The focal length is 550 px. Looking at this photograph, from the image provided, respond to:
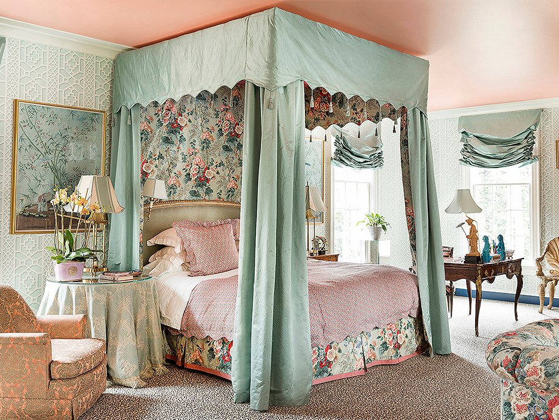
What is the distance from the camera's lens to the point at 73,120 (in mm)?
4683

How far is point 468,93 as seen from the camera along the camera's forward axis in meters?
6.77

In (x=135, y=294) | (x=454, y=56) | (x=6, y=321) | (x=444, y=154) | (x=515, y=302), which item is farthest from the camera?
(x=444, y=154)

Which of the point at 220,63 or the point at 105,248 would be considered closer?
the point at 220,63

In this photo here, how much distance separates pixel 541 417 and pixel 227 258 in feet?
10.2

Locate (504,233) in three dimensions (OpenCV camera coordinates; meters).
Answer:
(3.15, 0.33, 7.65)

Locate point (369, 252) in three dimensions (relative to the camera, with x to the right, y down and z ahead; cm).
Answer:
(126, 60, 762)

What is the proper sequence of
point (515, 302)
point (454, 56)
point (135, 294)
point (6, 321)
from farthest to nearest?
point (515, 302), point (454, 56), point (135, 294), point (6, 321)

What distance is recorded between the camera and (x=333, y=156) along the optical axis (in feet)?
24.4

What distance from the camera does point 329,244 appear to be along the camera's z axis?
7.29 metres

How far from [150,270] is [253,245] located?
1525 mm

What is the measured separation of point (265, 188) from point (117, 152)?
1.84 meters

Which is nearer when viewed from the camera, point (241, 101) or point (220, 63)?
point (220, 63)

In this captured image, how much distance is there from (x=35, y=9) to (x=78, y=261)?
1854 mm

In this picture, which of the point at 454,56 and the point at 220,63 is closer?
the point at 220,63

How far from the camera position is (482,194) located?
784cm

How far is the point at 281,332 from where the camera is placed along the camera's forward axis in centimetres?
356

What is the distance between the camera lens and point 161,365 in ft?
13.8

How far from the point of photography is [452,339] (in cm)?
538

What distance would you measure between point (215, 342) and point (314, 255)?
8.09 ft

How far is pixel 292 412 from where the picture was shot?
3.48 meters

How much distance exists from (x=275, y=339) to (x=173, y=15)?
2.40m

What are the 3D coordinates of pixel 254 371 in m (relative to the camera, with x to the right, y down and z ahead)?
(-0.16, 1.03, 3.52)
